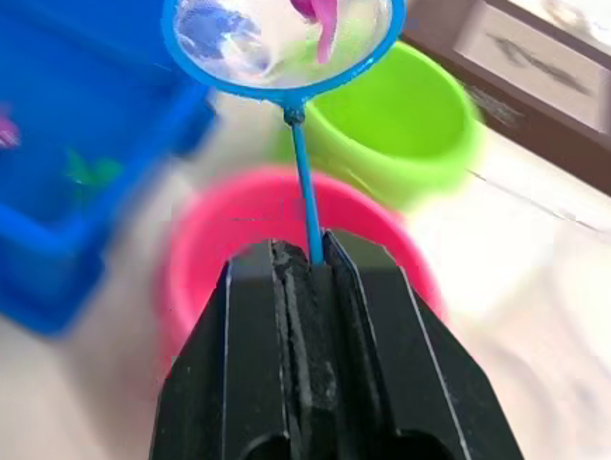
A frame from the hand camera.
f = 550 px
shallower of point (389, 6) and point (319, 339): Point (319, 339)
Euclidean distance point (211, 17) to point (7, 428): 17.9 cm
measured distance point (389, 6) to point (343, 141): 12.5 cm
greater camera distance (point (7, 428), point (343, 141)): Point (343, 141)
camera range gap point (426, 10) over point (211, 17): 31.8 cm
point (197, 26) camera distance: 17.0 cm
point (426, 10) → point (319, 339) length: 48.1 cm
